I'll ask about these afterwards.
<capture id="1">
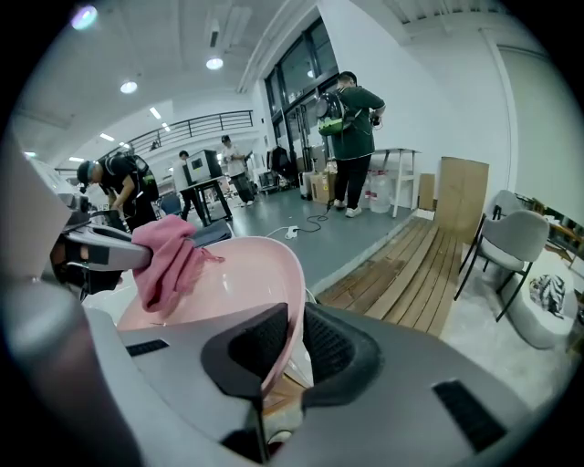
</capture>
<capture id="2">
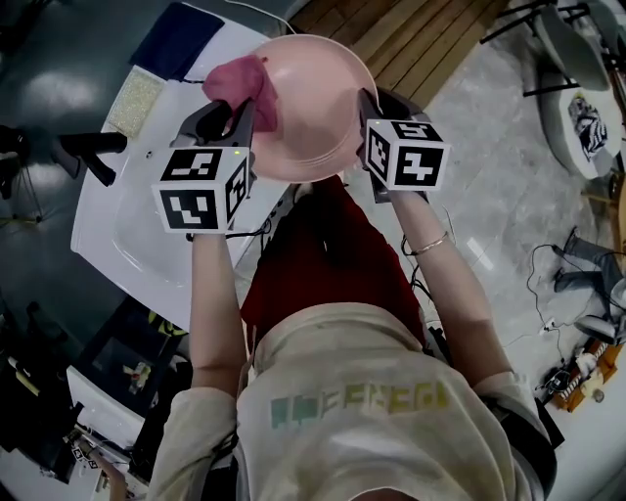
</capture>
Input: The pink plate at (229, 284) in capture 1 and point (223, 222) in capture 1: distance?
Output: roughly 0.30 m
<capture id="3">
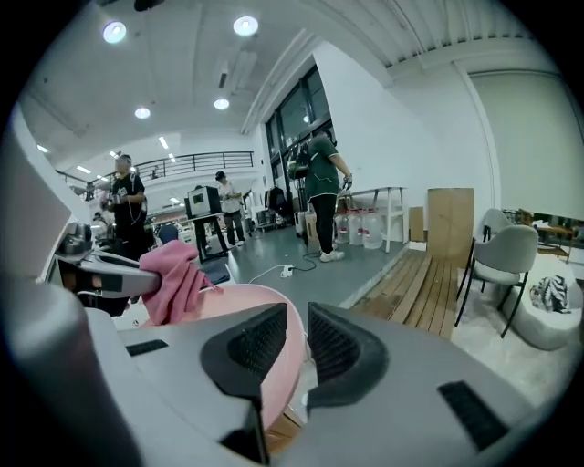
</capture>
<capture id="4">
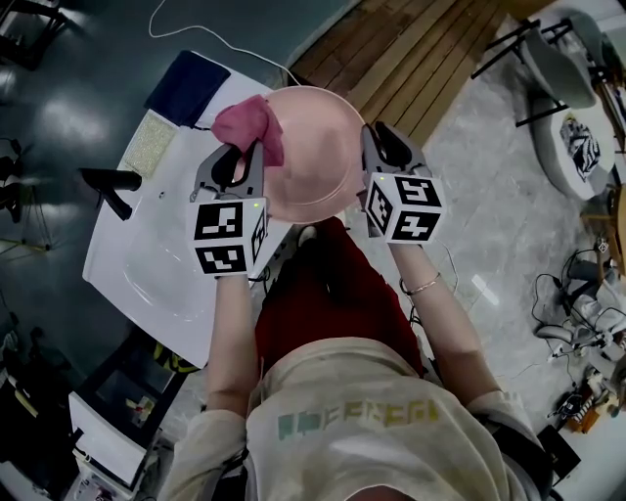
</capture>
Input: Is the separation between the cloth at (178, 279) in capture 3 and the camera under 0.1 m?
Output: no
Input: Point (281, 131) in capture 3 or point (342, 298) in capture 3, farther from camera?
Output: point (281, 131) in capture 3
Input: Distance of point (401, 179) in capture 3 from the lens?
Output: roughly 1.67 m
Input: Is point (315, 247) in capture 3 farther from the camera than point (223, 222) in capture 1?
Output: yes
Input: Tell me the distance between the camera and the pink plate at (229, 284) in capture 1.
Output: roughly 0.17 m
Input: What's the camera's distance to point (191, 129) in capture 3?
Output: roughly 3.97 m
